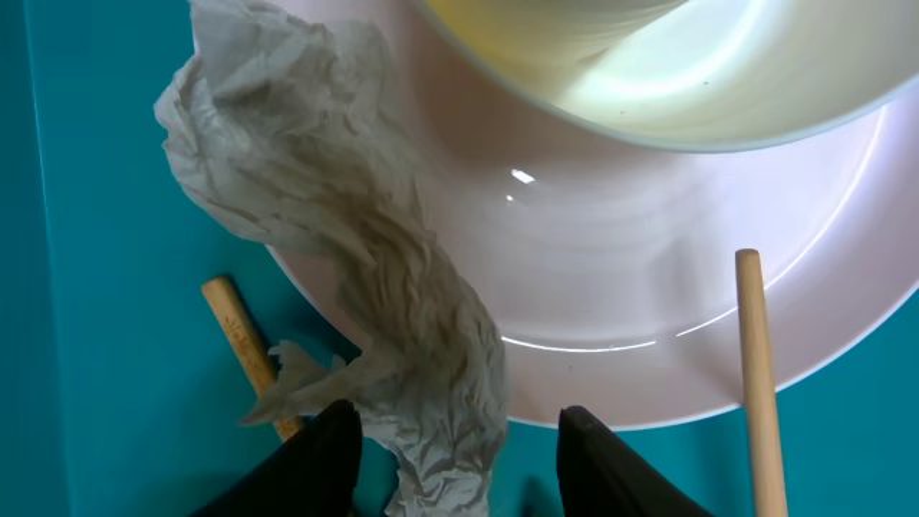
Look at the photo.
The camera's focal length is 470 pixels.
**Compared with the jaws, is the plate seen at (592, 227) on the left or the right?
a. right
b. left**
a

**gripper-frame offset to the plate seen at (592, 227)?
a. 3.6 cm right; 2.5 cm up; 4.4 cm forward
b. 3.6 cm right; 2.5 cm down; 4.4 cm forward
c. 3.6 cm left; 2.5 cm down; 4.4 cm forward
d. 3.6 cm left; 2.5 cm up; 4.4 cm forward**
a

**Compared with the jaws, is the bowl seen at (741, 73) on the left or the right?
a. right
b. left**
a

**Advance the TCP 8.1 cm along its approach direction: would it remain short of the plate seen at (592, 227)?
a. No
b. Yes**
a

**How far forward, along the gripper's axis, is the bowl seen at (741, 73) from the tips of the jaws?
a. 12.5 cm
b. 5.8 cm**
b

